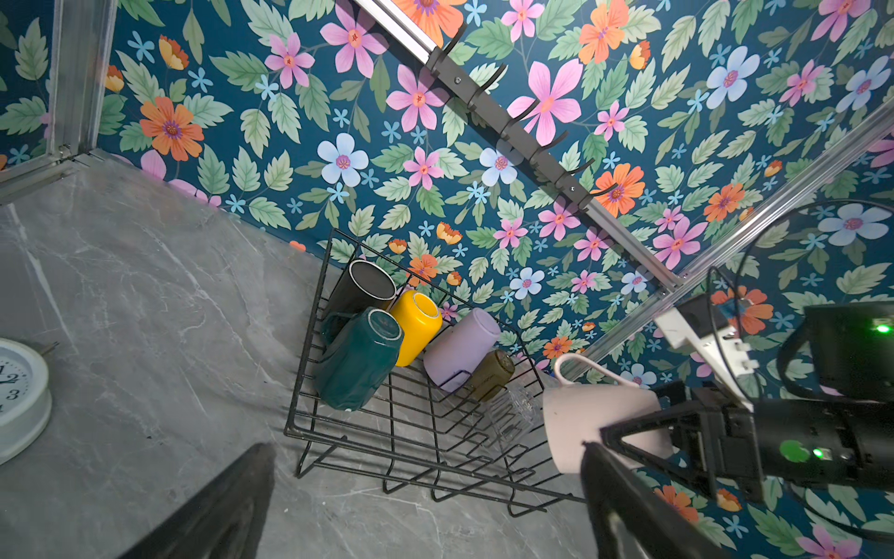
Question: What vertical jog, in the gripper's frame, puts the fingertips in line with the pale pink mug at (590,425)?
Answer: 0.166 m down

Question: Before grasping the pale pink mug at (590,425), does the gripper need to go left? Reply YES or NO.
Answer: NO

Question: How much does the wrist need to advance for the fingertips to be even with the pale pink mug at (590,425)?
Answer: approx. 0.151 m

